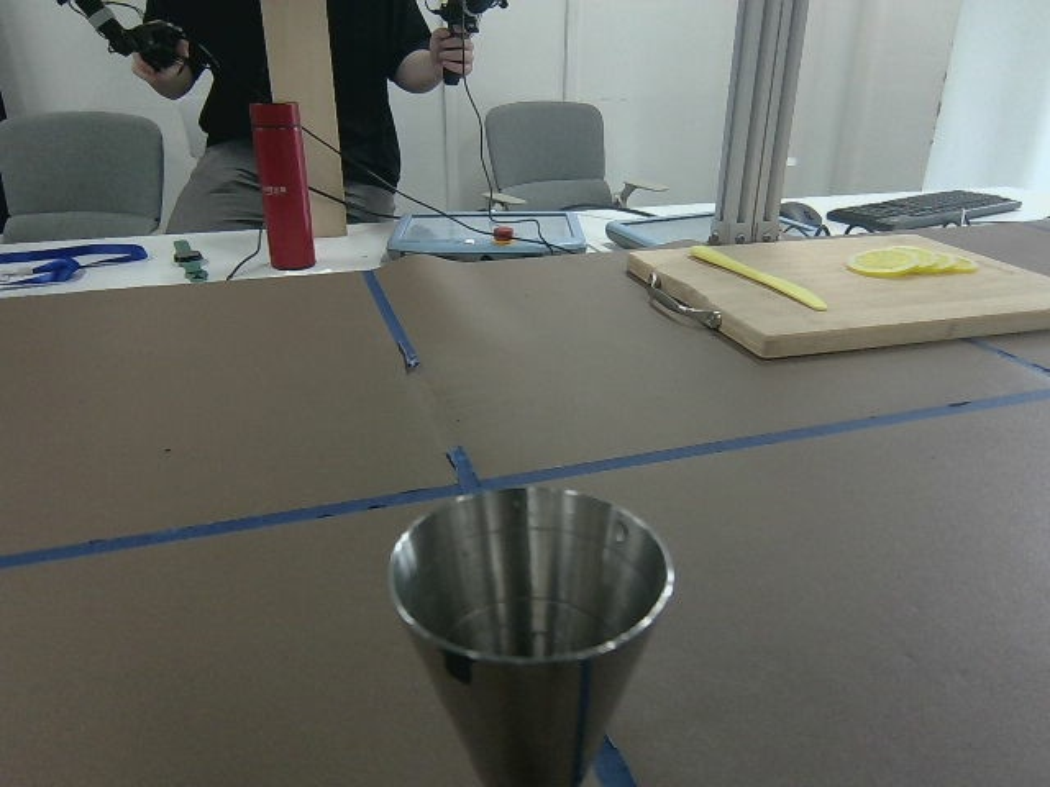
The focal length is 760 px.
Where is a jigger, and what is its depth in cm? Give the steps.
Location: (530, 591)
Endpoints: (458, 729), (570, 492)
Apparent span = sqrt((570 - 458)**2 + (729 - 492)**2) = 262 px
Actual span ~ 4.7 cm
Depth = focal length * actual span / apparent span = 760 * 4.7 / 262 = 13.6 cm
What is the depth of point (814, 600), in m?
0.298
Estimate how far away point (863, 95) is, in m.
2.545
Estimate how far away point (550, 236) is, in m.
1.157
